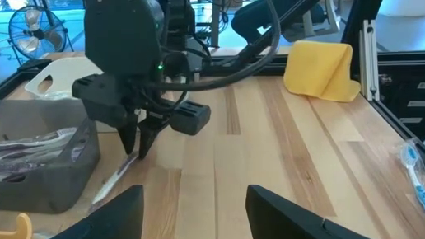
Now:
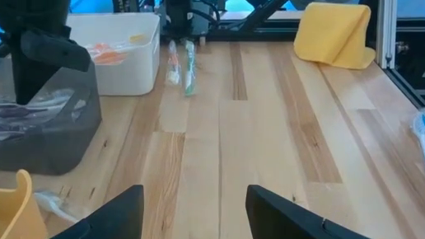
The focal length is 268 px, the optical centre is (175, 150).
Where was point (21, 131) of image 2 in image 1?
[22, 171]
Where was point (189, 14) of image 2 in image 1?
[184, 52]
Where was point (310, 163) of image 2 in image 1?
[304, 197]
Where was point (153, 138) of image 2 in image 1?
[150, 175]
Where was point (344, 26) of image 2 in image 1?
[329, 63]
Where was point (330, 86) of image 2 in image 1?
[320, 119]
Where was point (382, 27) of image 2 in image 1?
[365, 62]
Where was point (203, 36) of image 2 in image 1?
[197, 72]
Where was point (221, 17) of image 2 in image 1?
[214, 54]
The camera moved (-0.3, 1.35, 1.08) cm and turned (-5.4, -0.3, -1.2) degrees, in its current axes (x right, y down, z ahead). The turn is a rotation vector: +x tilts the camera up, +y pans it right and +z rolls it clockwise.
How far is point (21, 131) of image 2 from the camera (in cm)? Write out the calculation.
In image 1: (22, 171)
Lens distortion: small
Corrected for the turn = (22, 171) rotated by (5.4, 0.3, 1.2) degrees = (24, 143)
Shift in y = 143 - 131 = 12 px
Pixels from centre = 143 - 150 = -7 px
Depth = (focal length * move down - pixels from centre * move ahead) / shift = (268 * 1.35 - (-7) * 1.08) / 12 = (361.8 - (-7.56)) / 12 = 369.36 / 12 = 30.8 cm
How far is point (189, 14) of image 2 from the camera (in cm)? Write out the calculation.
In image 1: (184, 52)
Lens distortion: small
Corrected for the turn = (184, 52) rotated by (5.4, 0.3, 1.2) degrees = (188, 22)
Shift in y = 22 - 14 = 8 px, too small to triangulate
Depth by eye ~ 54.5 cm
